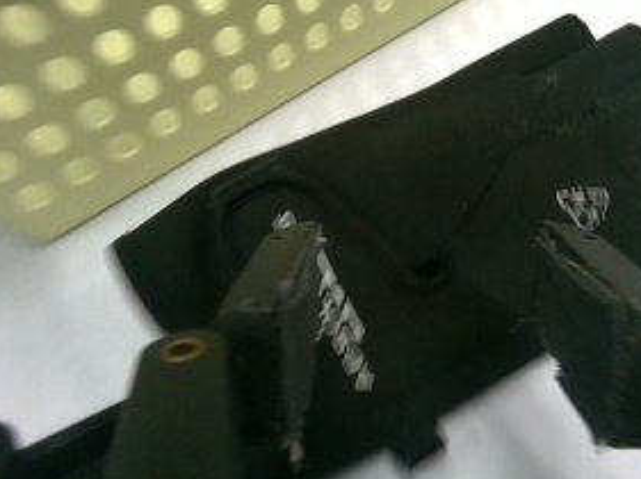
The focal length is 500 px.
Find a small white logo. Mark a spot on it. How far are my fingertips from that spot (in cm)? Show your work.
Where the fingertips would meet: pixel (426, 261), depth ≈ 11.2 cm
Small white logo: pixel (585, 201), depth ≈ 14.2 cm
Ahead = object depth - fingertip depth = 14.2 - 11.2 = 3.0 cm
Right of the fingertips ≈ 4.8 cm
Down from the fingertips ≈ -1.5 cm
Straight-line distance = sqrt(ahead^2 + right^2 + down^2) = sqrt(3.0^2 + 4.8^2 + (-1.5)^2) = 5.9 cm
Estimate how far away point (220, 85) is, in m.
0.158
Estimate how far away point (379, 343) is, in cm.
11.7
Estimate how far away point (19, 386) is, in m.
0.140
